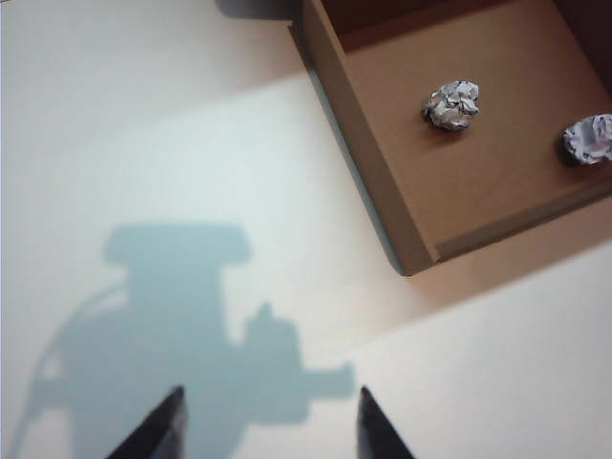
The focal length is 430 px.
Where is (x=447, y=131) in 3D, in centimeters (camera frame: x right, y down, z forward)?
(9.5, -7.1, 31.2)

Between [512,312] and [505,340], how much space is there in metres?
0.020

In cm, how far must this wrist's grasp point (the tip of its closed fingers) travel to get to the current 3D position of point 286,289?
19.0

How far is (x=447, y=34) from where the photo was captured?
33.0 cm

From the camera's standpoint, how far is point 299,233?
0.961ft

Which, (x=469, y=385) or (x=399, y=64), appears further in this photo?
(x=399, y=64)

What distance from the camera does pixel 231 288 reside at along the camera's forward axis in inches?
11.13

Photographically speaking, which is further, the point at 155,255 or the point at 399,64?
the point at 399,64

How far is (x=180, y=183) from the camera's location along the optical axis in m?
0.295

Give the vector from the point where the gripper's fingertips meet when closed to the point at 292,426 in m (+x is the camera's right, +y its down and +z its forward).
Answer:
(-0.004, 0.083, 0.173)

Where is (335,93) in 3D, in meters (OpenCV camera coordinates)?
(0.014, -0.091, 0.289)

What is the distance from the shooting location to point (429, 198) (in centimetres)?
30.1

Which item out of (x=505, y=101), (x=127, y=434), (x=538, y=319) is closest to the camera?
(x=127, y=434)

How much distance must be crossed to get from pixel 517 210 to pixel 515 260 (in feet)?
0.113

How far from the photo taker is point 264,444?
0.869 feet

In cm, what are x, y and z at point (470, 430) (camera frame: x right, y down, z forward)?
(9.8, 12.6, 27.4)

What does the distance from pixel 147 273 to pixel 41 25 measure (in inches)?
7.86

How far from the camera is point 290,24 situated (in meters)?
0.325

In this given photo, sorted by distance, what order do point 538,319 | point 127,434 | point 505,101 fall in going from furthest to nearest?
point 505,101 > point 538,319 > point 127,434

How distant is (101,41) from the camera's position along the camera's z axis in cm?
31.3

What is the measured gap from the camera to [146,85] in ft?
1.010

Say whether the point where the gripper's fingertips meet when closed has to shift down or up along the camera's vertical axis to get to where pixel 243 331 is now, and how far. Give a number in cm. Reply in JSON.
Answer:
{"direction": "down", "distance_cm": 2.6}

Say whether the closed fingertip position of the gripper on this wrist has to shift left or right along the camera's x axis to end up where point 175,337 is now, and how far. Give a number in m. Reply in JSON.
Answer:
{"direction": "left", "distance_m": 0.078}

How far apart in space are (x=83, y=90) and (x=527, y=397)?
36.2 cm

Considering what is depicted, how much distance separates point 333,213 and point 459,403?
146 millimetres

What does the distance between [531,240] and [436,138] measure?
0.097 meters

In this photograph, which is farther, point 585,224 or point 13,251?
point 585,224
